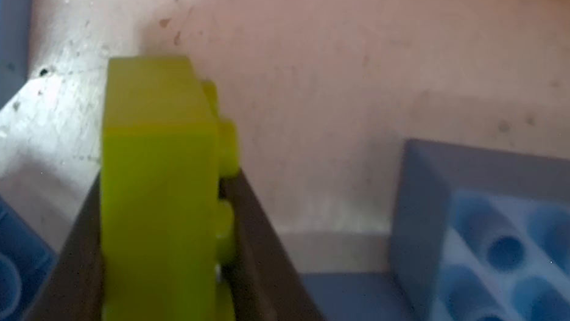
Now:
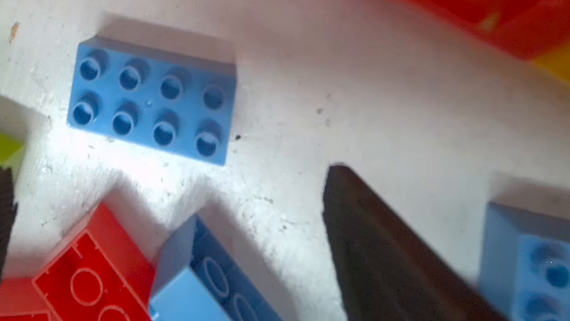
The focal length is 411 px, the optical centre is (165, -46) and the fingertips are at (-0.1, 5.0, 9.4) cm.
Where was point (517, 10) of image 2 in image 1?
out of view
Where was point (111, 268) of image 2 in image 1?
out of view
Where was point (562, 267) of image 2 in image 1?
[513, 239]
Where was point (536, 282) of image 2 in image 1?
[472, 264]
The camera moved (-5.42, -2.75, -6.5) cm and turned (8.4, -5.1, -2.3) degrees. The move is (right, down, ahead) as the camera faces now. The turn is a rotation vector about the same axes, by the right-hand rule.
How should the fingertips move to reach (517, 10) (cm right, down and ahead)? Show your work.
Same point in image 1: out of view, so can't triangulate
Depth ≈ 11.7 cm
Right of the camera = (x - centre x) * depth / focal length = (517 - 165) * 11.7 / 411 = 10.0 cm
Down from the camera = (y - centre y) * depth / focal length = (10 - (-46)) * 11.7 / 411 = 1.6 cm
From the fingertips = (right, down, depth) - fingertips = (10.0, 1.6, 11.7) - (-0.1, 5.0, 9.4) = (10.1, -3.4, 2.3) cm
Between the fingers? no
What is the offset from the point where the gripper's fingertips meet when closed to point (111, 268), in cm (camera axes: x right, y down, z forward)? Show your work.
Same point in image 1: out of view, so can't triangulate
Depth ≈ 15.7 cm
Right of the camera ≈ -2.0 cm
Down from the camera ≈ 11.2 cm
From the fingertips = (right, down, depth) - fingertips = (-2.0, 11.2, 15.7) - (-0.1, 5.0, 9.4) = (-1.9, 6.2, 6.3) cm
Between the fingers? no
